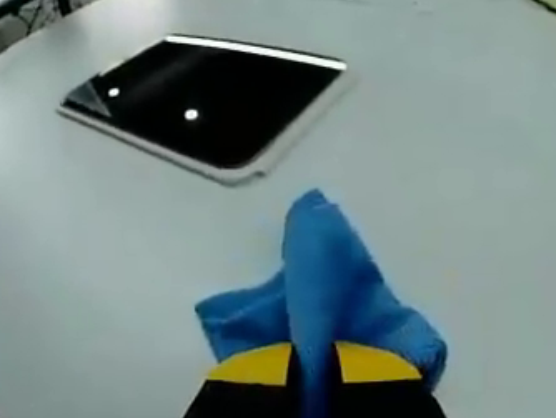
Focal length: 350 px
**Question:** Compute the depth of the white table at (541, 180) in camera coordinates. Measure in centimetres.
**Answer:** 17.6 cm.

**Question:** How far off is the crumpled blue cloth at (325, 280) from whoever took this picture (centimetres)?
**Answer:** 12.3 cm.

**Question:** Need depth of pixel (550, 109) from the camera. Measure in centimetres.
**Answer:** 23.1 cm.

